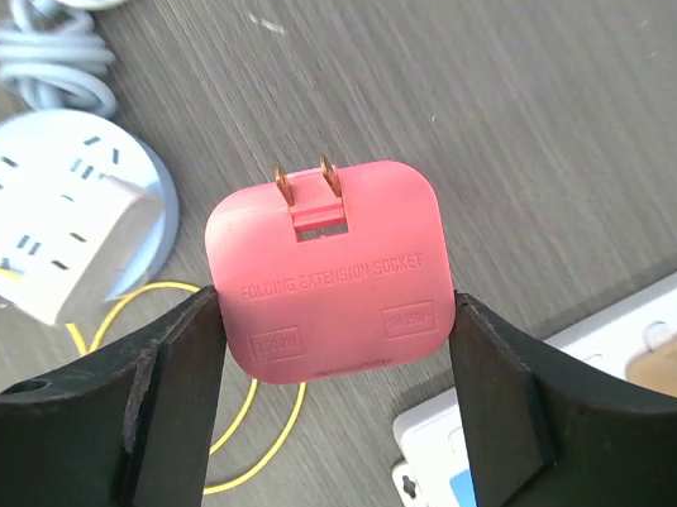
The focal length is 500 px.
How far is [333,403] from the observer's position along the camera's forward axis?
0.934ft

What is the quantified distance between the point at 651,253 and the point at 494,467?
0.873 feet

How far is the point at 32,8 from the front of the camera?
0.252m

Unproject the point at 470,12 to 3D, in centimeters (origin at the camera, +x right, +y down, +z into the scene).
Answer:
(8.1, -14.9, 29.9)

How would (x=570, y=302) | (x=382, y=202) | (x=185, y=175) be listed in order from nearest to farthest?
(x=382, y=202) → (x=185, y=175) → (x=570, y=302)

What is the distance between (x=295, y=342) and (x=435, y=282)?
42 millimetres

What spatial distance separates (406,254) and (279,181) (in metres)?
0.040

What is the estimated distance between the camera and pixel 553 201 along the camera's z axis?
0.301 m

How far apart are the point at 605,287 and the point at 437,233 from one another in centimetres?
21.9

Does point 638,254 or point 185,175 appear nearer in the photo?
point 185,175

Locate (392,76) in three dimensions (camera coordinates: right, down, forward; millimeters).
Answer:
(33, -106, 293)

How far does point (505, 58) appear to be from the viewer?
300 mm

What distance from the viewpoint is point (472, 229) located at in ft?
0.969

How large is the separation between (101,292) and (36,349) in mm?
81

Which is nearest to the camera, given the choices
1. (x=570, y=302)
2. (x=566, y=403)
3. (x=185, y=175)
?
(x=566, y=403)

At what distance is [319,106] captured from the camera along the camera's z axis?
0.288 meters

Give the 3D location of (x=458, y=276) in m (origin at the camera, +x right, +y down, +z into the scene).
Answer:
(0.072, 0.013, 0.294)

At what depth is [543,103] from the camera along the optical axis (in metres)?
0.302

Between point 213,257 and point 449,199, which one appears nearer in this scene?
point 213,257

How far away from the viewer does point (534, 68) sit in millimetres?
302

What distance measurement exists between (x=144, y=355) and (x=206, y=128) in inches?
8.41

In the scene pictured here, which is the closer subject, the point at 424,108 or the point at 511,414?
the point at 511,414

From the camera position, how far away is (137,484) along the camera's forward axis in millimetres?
82
